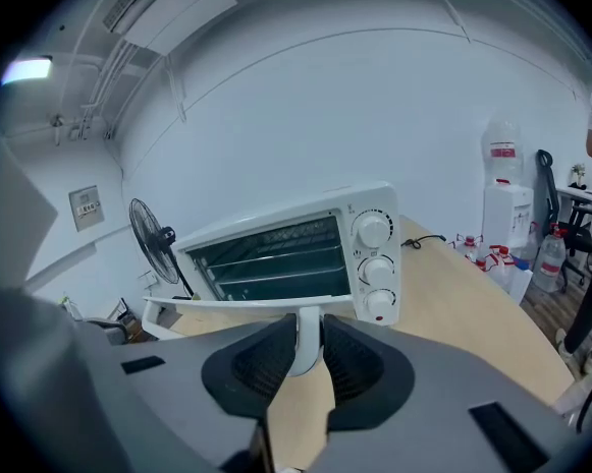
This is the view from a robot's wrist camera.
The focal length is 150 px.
Query: Point column 168, row 217 further away than point column 390, row 260?
A) No B) Yes
Result: B
Query: Which one's nearer, point column 233, row 198 or point column 393, row 107?
A) point column 393, row 107 B) point column 233, row 198
Result: A
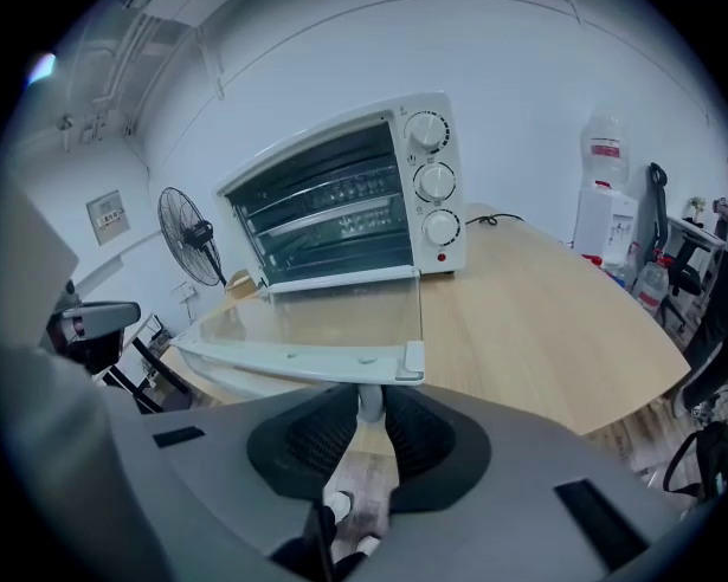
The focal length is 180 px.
Query: The oven door near column 334, row 312 further away than point column 446, row 308?
A) Yes B) No
Result: A
Query: Which one's nearer, point column 487, row 335 or point column 244, row 185?
A) point column 244, row 185 B) point column 487, row 335
Result: B
